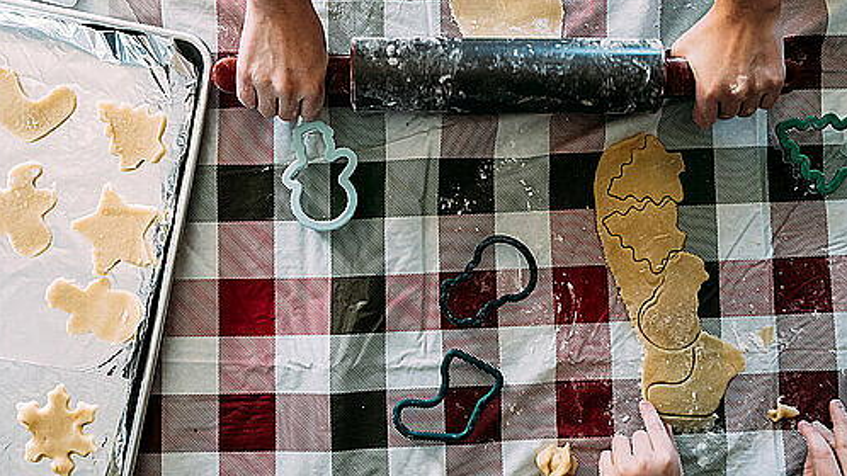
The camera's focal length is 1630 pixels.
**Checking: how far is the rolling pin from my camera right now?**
124 cm, roughly.

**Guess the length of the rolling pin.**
It's 45 cm long.

